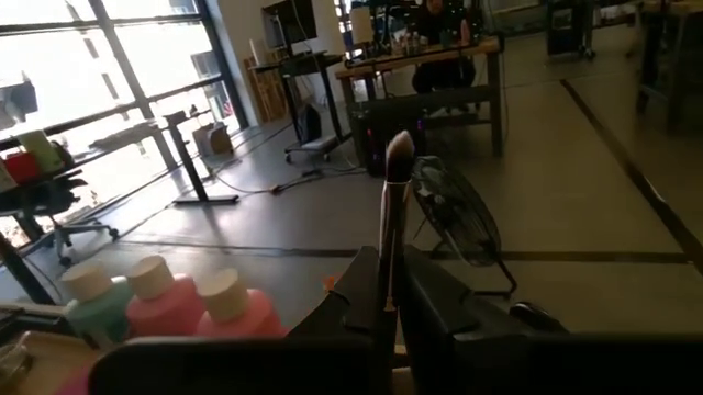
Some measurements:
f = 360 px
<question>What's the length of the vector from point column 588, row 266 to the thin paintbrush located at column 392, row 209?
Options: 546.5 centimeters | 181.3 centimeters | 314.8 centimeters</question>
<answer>181.3 centimeters</answer>
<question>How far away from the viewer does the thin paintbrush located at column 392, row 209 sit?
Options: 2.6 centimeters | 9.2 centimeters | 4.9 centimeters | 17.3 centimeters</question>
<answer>9.2 centimeters</answer>
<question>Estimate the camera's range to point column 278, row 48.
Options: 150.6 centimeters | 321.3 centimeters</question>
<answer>321.3 centimeters</answer>
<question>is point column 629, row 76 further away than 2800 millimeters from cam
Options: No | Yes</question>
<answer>Yes</answer>
